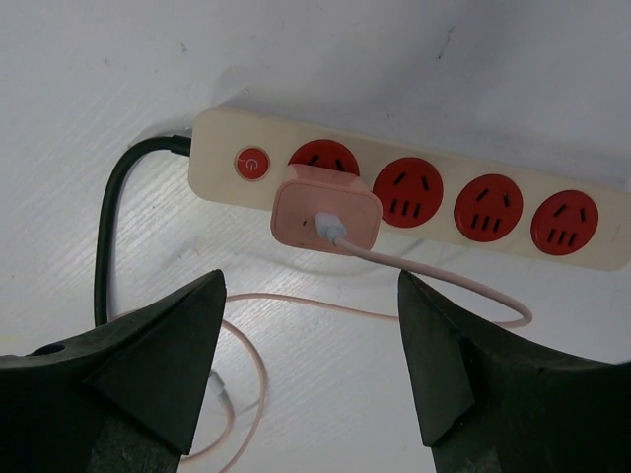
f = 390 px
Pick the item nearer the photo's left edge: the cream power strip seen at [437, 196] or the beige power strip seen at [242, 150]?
the beige power strip
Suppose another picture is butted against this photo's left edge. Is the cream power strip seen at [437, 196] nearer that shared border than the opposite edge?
no
